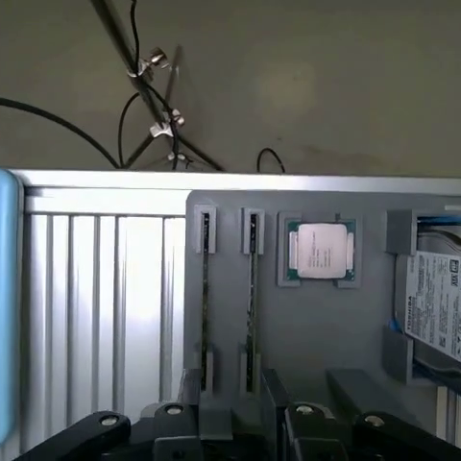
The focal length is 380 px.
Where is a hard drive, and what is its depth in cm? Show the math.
Location: (451, 287)
Edge pixels: (451, 220), (451, 388)
Size in the image = 388 − 220 = 168 px
Physical size ≈ 10.5 cm
Distance = focal length × physical size ÷ size in the image = 380 × 10.5 ÷ 168 = 23.8 cm
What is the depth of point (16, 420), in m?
0.290
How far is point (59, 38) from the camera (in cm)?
117.0
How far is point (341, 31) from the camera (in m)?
1.156
